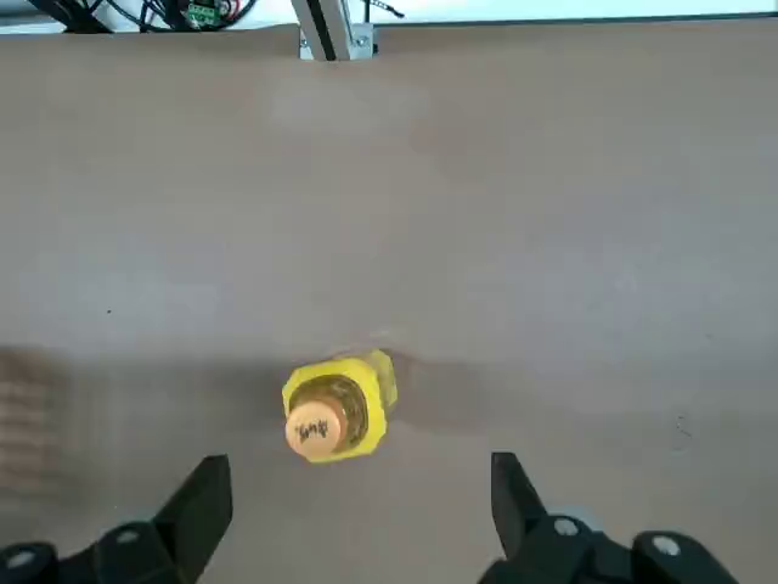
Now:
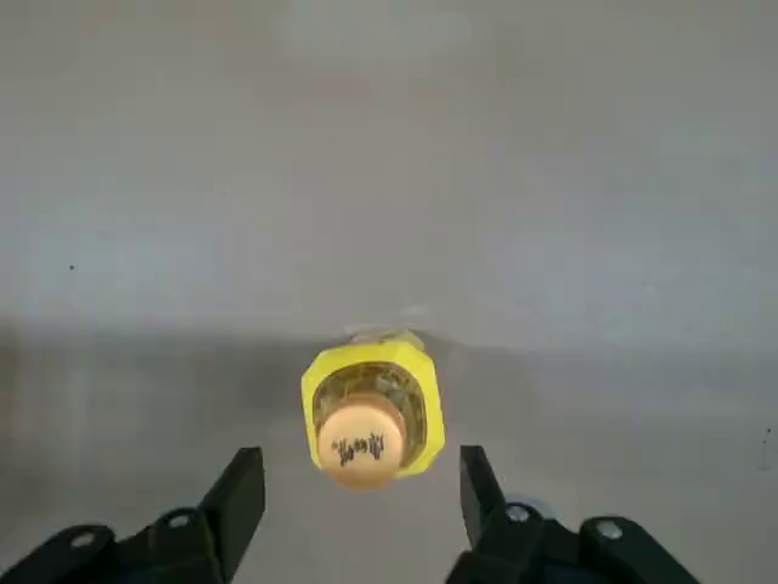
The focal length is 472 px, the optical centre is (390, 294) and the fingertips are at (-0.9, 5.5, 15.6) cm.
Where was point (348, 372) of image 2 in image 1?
[312, 383]
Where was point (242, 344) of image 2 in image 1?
[243, 366]
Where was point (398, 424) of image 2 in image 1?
[339, 414]
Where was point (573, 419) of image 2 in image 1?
[520, 414]
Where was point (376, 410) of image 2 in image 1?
[323, 406]
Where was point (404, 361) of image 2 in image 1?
[352, 373]
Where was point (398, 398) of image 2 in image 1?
[346, 399]
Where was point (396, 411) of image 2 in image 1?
[340, 407]
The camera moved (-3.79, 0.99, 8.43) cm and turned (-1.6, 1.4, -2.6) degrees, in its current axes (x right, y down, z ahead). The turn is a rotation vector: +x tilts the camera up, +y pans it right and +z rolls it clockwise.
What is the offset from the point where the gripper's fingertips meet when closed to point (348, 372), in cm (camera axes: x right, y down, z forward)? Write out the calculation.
In image 1: (312, 383)
Lens distortion: small
Without the rotation = (312, 383) rotated by (1.6, -1.4, 2.6) degrees = (297, 366)
Parallax in x = 297 - 348 = -51 px
Pixels from centre = 297 - 390 = -93 px
Depth = (focal length * move right - pixels from centre * move ahead) / parallax = (472 * (-3.79) - (-93) * 8.43) / (-51) = (-1788.88 - (-783.99)) / (-51) = -1004.89 / (-51) = 19.7 cm
Right of the camera = (x - centre x) * depth / focal length = (348 - 390) * 19.7 / 472 = -1.8 cm
Down from the camera = (y - centre y) * depth / focal length = (372 - 294) * 19.7 / 472 = 3.3 cm
From the fingertips = (right, down, depth) - fingertips = (-1.8, 3.3, 19.7) - (-0.9, 5.5, 15.6) = (-0.9, -2.2, 4.1) cm
Would the fingertips close on that exact spot? no
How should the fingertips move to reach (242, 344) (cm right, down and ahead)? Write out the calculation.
In image 1: (243, 366)
Lens distortion: small, but the point shifts too little to triangulate reliably
Depth by eye ~ 37.0 cm
Right of the camera = (x - centre x) * depth / focal length = (242 - 390) * 37.0 / 472 = -11.6 cm
Down from the camera = (y - centre y) * depth / focal length = (344 - 294) * 37.0 / 472 = 3.9 cm
From the fingertips = (right, down, depth) - fingertips = (-11.6, 3.9, 37.0) - (-0.9, 5.5, 15.6) = (-10.7, -1.6, 21.4) cm
Would the fingertips close on that exact spot? no
